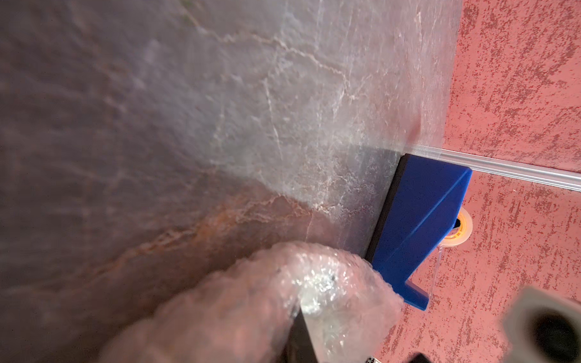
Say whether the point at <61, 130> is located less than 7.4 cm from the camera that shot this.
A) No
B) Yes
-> B
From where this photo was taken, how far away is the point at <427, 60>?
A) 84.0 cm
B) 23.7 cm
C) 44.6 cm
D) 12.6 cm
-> B
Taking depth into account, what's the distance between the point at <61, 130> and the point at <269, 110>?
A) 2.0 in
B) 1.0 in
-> A
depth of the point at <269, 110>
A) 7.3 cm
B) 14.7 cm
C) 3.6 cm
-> A
